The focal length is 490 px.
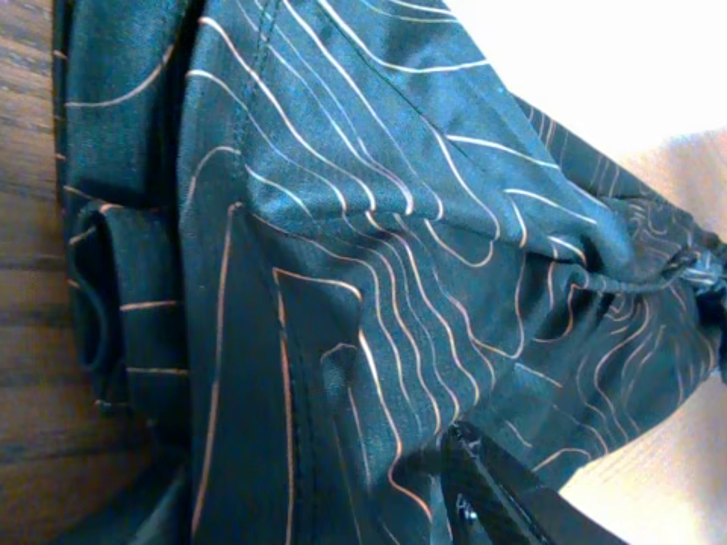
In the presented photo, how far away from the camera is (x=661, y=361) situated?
28.9 centimetres

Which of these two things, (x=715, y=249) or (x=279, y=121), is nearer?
(x=279, y=121)

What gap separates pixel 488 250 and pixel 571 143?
0.116 m

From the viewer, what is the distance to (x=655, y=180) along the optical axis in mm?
406

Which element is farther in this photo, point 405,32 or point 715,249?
point 715,249

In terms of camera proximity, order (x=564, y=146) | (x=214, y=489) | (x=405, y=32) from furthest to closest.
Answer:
(x=564, y=146) > (x=405, y=32) > (x=214, y=489)

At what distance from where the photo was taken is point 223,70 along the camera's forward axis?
9.7cm

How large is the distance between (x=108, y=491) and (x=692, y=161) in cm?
61.7

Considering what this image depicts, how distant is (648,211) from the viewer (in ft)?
1.104

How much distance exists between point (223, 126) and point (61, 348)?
0.164 ft

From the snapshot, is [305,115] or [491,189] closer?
[305,115]

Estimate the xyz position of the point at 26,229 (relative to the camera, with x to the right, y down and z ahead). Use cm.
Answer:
(-5.7, -0.7, 7.9)

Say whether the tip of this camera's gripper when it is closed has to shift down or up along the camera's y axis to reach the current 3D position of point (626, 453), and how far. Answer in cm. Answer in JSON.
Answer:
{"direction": "down", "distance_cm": 7.1}

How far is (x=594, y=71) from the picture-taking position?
1.034ft

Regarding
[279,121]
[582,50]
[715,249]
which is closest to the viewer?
[279,121]

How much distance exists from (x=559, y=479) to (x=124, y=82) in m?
0.189

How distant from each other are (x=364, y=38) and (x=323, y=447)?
10.7 cm

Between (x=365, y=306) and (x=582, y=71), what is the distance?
0.254 meters

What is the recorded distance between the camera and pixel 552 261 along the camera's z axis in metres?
0.197

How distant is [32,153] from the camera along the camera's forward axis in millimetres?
80

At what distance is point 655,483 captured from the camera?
32.8 centimetres

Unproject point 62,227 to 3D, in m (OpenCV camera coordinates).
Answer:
(-0.053, -0.008, 0.082)

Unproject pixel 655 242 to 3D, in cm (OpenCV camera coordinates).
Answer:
(18.8, -1.9, 32.8)

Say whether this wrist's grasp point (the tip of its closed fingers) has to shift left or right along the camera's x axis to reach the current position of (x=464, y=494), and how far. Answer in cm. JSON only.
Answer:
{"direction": "right", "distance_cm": 2.3}

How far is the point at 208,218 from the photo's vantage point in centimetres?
8.2

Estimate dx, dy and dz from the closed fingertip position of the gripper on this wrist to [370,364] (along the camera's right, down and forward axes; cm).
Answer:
(0.8, -1.1, 2.5)

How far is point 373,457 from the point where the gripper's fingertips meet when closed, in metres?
0.025
